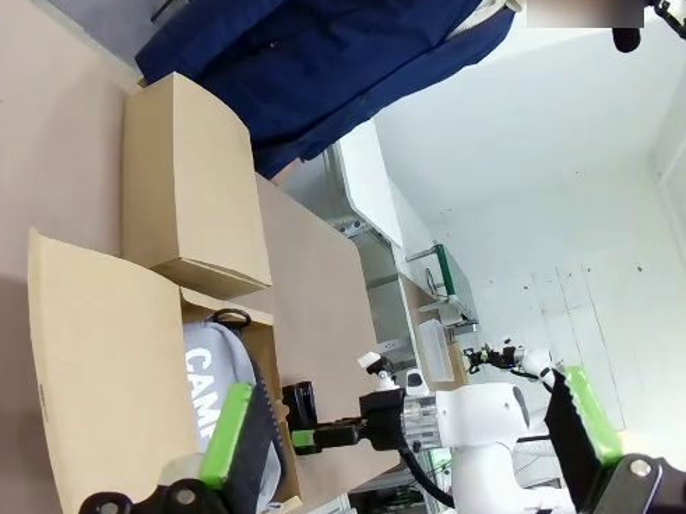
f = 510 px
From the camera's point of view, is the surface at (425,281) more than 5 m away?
no
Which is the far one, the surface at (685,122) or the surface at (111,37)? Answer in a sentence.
Depth comparison of the surface at (685,122) and the surface at (111,37): the farther is the surface at (685,122).
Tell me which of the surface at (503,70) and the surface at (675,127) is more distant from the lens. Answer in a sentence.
In this photo, of the surface at (503,70) and the surface at (675,127), the more distant one is the surface at (675,127).
